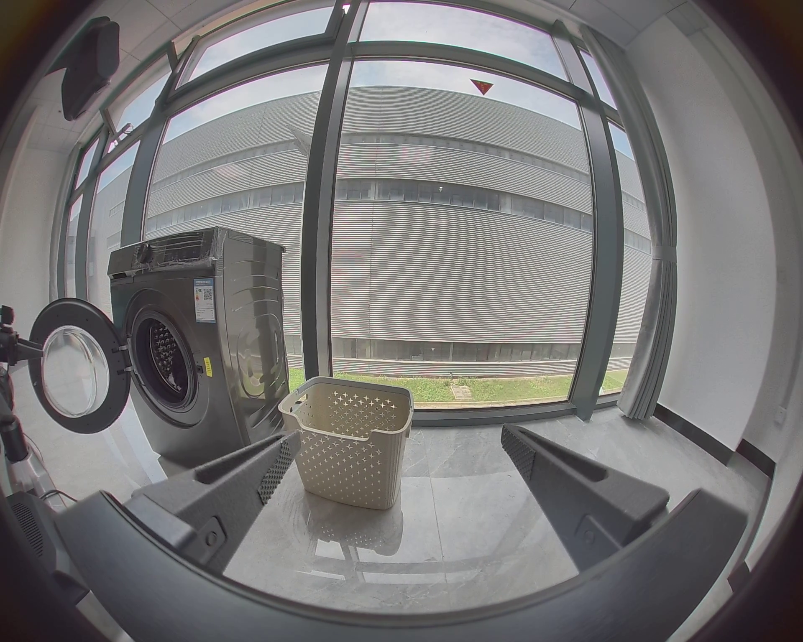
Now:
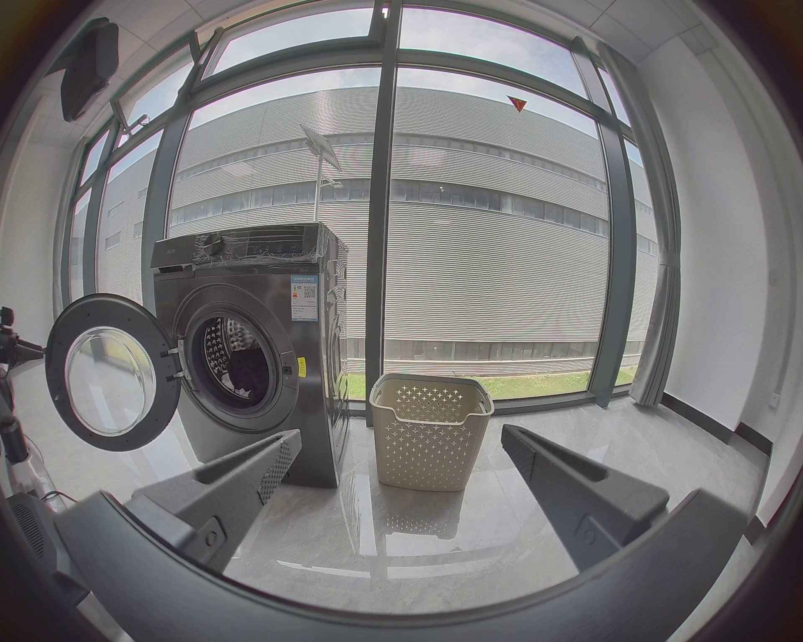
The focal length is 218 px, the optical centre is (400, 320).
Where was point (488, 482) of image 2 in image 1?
[423, 500]
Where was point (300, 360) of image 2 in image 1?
[206, 360]
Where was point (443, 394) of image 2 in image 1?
[375, 402]
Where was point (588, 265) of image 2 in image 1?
[566, 259]
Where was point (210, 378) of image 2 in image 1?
[155, 374]
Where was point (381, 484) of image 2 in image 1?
[306, 491]
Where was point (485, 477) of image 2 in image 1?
[422, 494]
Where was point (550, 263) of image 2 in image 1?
[518, 257]
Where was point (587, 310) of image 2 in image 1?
[567, 311]
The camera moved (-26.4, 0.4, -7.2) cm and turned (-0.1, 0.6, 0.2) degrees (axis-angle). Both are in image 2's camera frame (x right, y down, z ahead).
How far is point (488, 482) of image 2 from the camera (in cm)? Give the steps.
Match in image 1: (423, 500)
Lens distortion: too large to triangulate
Depth by eye ≈ 67.2 cm
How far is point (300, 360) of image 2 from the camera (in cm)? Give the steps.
Match in image 1: (206, 360)
Lens distortion: too large to triangulate
Depth by eye ≈ 52.5 cm
